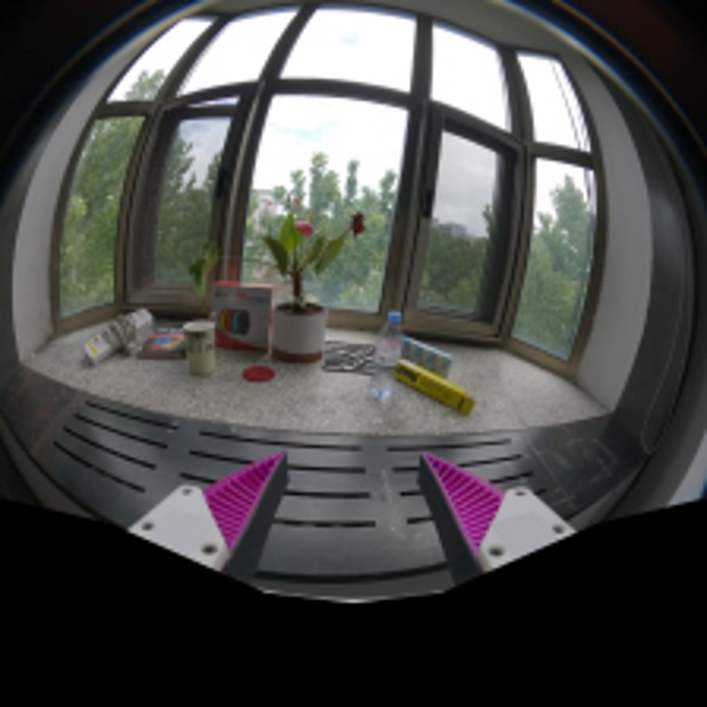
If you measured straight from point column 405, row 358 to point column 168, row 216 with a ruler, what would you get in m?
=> 1.194 meters.
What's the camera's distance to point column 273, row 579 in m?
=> 0.249 meters.
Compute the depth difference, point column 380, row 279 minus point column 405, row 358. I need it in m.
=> 0.290 meters.
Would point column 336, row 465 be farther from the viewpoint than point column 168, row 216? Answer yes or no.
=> No.
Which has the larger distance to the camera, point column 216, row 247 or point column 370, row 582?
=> Point column 216, row 247.
